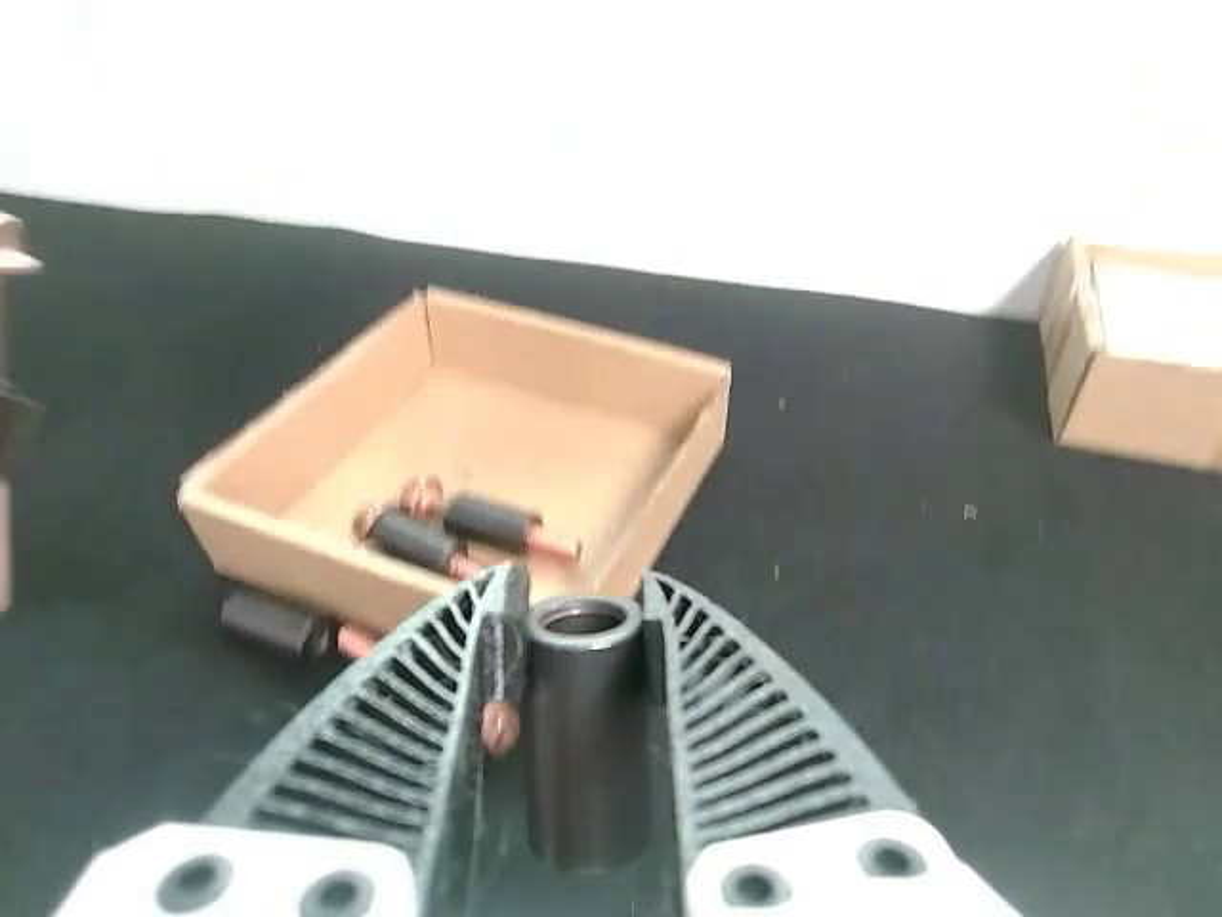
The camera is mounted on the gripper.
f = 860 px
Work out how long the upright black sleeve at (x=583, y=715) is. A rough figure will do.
around 4cm
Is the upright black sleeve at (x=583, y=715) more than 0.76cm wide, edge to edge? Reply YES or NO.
YES
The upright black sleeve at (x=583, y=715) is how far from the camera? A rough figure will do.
around 13cm
